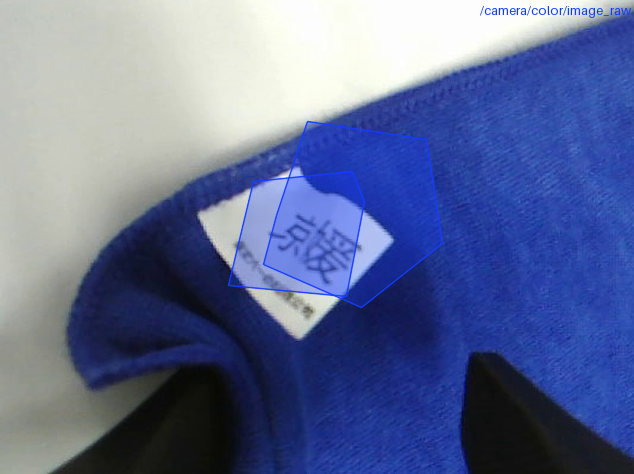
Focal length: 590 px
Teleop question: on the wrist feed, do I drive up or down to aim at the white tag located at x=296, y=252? Up, in the image.
